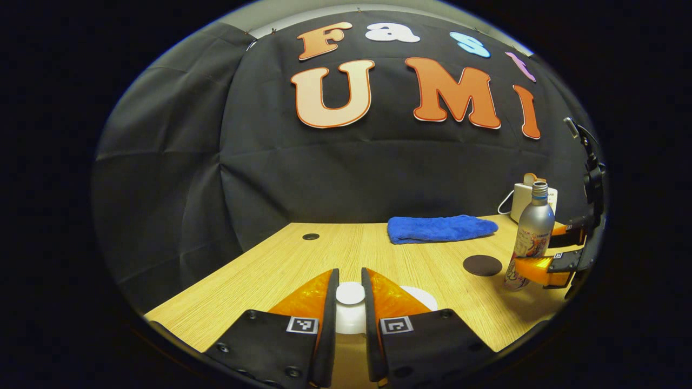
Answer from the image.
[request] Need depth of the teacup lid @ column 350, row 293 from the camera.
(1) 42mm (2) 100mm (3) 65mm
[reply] (2)
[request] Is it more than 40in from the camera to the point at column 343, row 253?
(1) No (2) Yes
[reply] (1)
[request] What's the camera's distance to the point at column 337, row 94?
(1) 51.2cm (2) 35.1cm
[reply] (1)
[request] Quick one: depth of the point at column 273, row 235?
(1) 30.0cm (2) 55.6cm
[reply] (2)
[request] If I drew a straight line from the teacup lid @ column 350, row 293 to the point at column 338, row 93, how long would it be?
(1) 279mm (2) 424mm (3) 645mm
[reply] (3)
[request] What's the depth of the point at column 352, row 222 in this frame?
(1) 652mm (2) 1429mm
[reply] (1)
